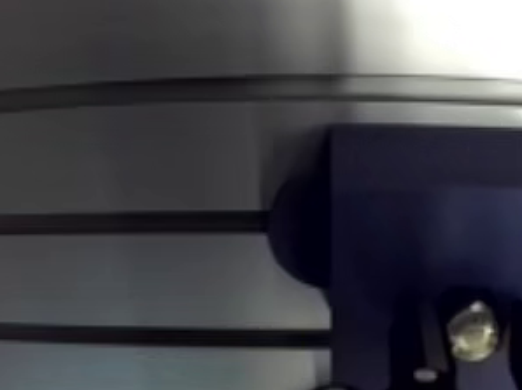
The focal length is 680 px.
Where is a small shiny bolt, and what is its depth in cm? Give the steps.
Location: (473, 329)
Opposite edges: (472, 303), (472, 361)
Size in the image = 361 − 303 = 58 px
Actual size ≈ 1.6 cm
Distance from the camera = focal length × actual size / size in the image = 680 × 1.6 / 58 = 18.8 cm
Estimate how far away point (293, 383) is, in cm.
27.7
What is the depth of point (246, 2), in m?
0.21
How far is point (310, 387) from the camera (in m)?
0.28
